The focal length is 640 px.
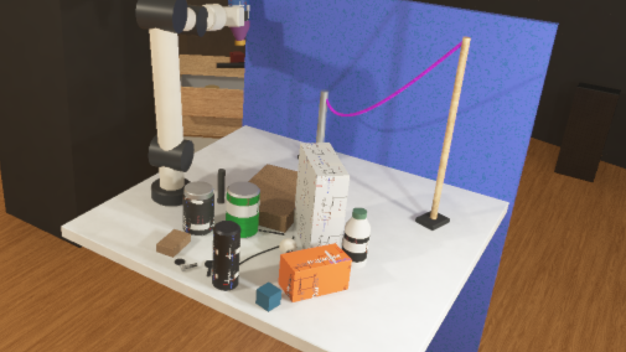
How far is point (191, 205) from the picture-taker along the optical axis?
1.372 m

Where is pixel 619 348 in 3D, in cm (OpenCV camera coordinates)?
(106.9, 60.6, 242.5)

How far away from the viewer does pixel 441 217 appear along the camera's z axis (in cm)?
156.2

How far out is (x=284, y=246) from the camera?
4.460 ft

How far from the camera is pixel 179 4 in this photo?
50.76 inches

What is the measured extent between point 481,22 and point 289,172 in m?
0.588

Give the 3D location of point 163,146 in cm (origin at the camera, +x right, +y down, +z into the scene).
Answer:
(-35.2, -6.8, 146.3)

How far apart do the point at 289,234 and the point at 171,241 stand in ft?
0.887

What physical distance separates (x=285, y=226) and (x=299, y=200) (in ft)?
0.231

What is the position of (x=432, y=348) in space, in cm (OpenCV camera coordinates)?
(34.8, 51.3, 198.0)

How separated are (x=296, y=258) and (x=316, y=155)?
0.232 metres

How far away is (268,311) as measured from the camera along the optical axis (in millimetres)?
1209

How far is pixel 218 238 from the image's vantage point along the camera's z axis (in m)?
1.195

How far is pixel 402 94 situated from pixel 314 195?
1.784ft

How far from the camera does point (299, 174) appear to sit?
1424mm

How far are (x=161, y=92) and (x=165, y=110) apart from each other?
0.153ft

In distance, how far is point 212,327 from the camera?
2.279 metres

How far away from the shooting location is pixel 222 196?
60.68 inches
